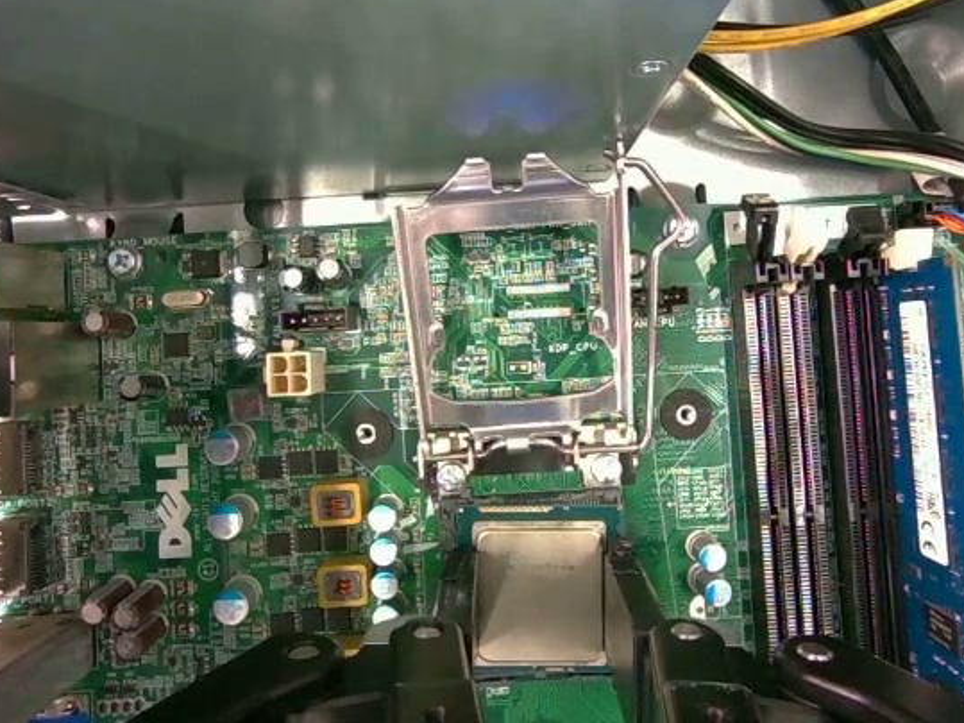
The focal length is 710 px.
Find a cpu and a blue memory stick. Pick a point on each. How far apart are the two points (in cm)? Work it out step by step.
Cpu: pixel (541, 591), depth ≈ 15.8 cm
Blue memory stick: pixel (927, 437), depth ≈ 14.6 cm
Offset across the image ≈ 8.8 cm
Depth offset = 15.8 - 14.6 = 1.2 cm
Straight-line distance = √(offset across the image² + depth offset²) = √(8.8² + 1.2²) = 8.9 cm
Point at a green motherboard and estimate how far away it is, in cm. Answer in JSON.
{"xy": [161, 403], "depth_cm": 16.8}
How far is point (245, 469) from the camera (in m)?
0.17
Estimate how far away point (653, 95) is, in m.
0.12
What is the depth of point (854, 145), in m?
0.17
